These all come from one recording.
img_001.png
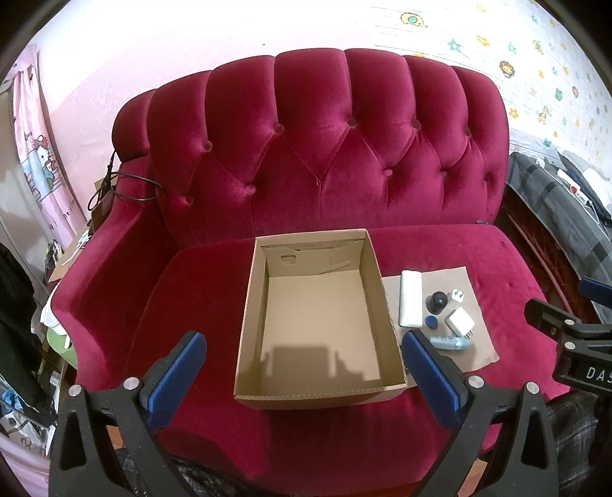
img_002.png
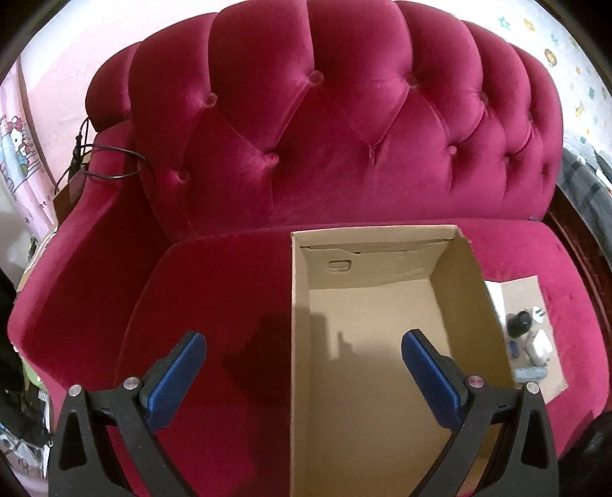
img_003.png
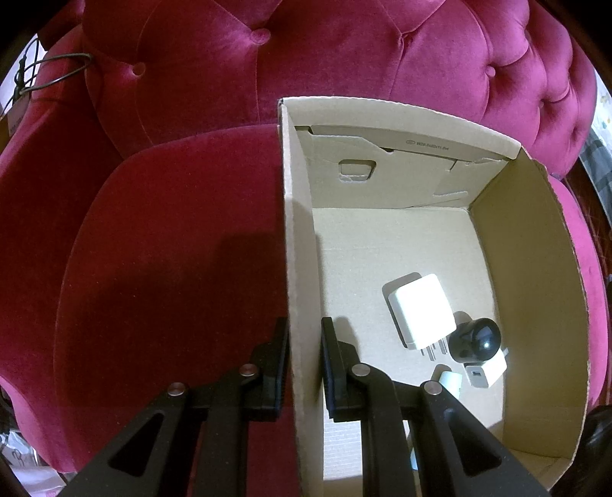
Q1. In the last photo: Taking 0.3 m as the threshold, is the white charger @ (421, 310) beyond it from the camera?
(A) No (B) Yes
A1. (A) No

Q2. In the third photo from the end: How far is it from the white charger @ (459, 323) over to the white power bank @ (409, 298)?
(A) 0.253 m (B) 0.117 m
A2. (B) 0.117 m

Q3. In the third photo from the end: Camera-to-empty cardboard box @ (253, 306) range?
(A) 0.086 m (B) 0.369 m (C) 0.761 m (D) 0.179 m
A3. (B) 0.369 m

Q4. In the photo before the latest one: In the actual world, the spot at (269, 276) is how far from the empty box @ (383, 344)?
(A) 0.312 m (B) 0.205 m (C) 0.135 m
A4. (B) 0.205 m

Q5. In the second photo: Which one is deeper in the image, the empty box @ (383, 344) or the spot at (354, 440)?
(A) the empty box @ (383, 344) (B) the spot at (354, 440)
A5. (A) the empty box @ (383, 344)

